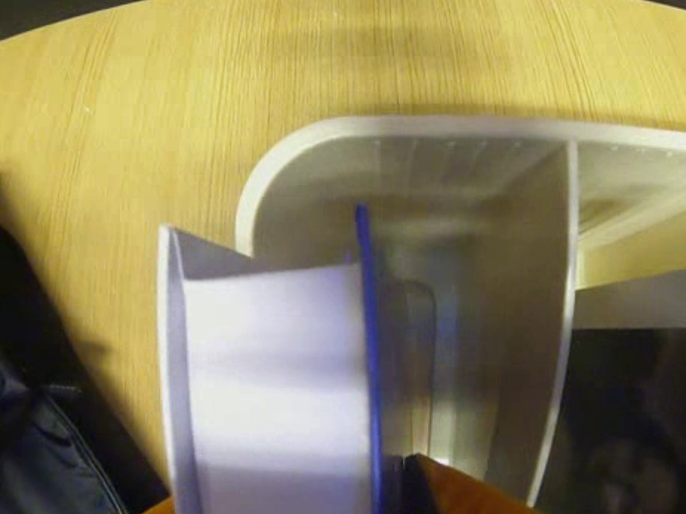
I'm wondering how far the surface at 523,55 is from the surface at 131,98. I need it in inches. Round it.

12

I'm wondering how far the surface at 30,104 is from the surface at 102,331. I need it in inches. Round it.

10

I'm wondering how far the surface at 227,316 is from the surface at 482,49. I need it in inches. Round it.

12

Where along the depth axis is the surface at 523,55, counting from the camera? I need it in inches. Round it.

12

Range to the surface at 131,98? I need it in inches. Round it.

13

